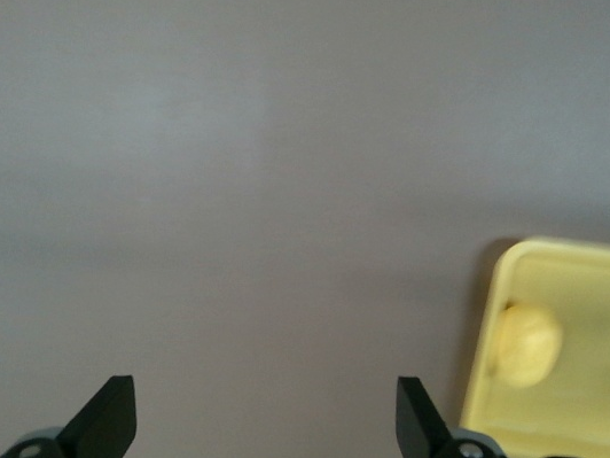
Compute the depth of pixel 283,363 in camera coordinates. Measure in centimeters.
about 55.7 cm
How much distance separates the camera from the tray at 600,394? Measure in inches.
about 20.7 in
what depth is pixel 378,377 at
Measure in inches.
about 21.6 in
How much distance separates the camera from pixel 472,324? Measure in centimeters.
about 52.8 cm
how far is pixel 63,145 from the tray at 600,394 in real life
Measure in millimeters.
about 714 mm
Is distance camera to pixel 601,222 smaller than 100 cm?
yes
